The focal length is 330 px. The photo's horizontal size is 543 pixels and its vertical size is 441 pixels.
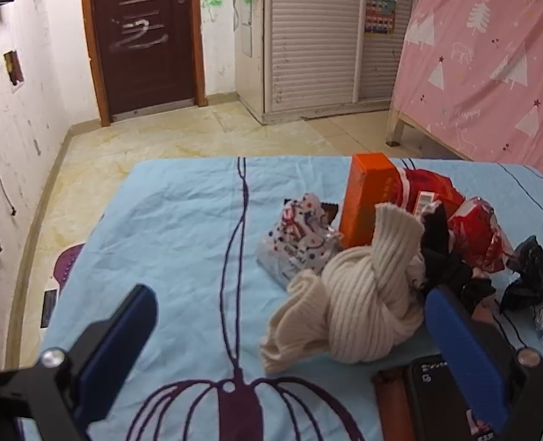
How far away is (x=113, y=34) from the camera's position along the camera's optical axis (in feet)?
6.487

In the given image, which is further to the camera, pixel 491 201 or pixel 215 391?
pixel 491 201

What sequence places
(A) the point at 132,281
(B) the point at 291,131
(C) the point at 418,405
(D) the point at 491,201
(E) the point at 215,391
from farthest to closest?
1. (B) the point at 291,131
2. (D) the point at 491,201
3. (A) the point at 132,281
4. (E) the point at 215,391
5. (C) the point at 418,405

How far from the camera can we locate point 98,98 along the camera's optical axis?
2206 millimetres

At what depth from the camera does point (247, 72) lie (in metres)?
2.239

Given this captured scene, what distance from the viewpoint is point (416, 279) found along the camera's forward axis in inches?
7.48

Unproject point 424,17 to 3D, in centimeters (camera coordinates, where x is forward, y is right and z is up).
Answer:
(144.3, 85.5, 114.6)

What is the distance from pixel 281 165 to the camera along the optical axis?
37.8 cm

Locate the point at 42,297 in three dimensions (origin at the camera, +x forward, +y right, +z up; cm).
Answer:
(108.3, -94.9, -33.2)

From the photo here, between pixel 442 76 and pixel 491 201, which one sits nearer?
pixel 491 201

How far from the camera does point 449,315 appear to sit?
9.0 cm

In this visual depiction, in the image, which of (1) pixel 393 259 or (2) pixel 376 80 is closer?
(1) pixel 393 259

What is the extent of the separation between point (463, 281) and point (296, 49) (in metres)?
2.152

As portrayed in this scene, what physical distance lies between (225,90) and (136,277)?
2634 mm

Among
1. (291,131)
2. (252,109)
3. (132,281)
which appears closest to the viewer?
(132,281)

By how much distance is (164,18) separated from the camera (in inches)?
81.08

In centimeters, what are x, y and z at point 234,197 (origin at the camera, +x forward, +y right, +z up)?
(33.2, -3.7, 2.4)

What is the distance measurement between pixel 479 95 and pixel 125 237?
65.59 inches

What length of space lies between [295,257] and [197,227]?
0.352 feet

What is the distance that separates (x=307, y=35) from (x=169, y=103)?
4.126ft

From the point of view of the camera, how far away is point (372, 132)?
217.6 centimetres

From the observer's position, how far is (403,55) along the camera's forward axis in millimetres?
1652

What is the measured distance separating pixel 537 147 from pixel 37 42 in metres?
2.895
